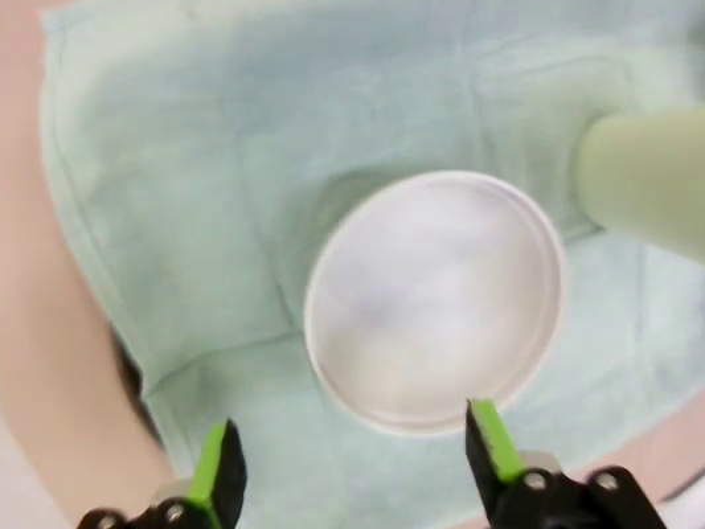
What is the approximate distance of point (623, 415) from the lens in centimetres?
30.3

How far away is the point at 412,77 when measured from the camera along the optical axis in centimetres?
21.5

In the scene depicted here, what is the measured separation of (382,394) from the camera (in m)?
0.230

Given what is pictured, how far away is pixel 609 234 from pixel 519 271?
0.085m

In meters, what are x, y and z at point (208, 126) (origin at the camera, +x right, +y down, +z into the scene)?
(-0.061, -0.059, 0.192)

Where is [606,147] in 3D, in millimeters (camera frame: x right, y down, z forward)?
(132, -59, 220)

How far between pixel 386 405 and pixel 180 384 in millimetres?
102

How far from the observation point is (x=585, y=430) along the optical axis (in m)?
0.297

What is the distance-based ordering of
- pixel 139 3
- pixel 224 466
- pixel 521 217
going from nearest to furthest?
pixel 224 466
pixel 139 3
pixel 521 217

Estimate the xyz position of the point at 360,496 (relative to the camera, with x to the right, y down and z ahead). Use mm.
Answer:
(6, 136, 260)

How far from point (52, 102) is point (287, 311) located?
146mm

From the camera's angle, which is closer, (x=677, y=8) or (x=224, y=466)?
(x=224, y=466)

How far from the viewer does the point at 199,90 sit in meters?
0.185

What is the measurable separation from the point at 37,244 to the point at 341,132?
0.149 m

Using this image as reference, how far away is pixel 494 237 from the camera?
0.228 m

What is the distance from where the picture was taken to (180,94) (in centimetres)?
18.4

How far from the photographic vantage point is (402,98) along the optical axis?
0.216 m

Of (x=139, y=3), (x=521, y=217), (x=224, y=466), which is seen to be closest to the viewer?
(x=224, y=466)

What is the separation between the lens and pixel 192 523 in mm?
84

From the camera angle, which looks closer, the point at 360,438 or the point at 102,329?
the point at 102,329

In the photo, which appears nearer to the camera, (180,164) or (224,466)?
(224,466)

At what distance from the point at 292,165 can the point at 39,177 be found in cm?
11.6

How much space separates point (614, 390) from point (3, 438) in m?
0.388
